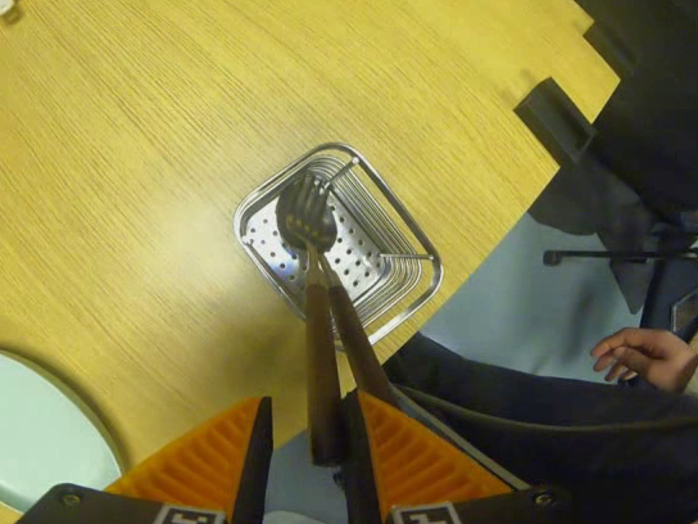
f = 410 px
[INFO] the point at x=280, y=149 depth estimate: 29.5 centimetres
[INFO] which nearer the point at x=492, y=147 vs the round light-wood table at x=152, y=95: The round light-wood table at x=152, y=95
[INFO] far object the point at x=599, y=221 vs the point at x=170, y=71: The point at x=599, y=221
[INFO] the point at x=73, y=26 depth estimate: 24.5 centimetres
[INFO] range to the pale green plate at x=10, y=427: 22.5 centimetres
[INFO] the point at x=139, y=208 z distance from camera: 26.8 centimetres
